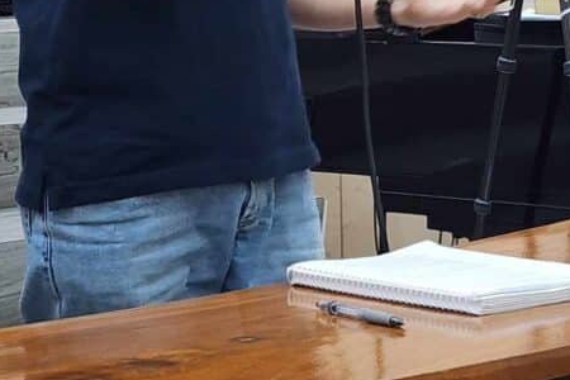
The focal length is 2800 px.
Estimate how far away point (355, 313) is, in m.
2.675
